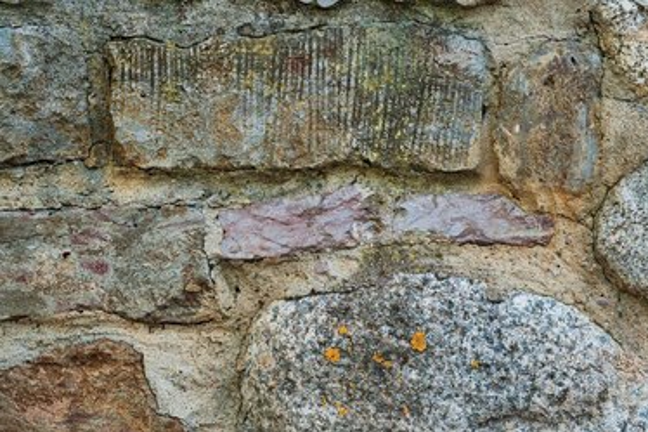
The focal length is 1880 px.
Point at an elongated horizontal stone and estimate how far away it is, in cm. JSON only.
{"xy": [300, 101], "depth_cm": 147.2}
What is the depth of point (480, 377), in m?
1.468
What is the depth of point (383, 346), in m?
1.474
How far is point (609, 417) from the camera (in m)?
1.478
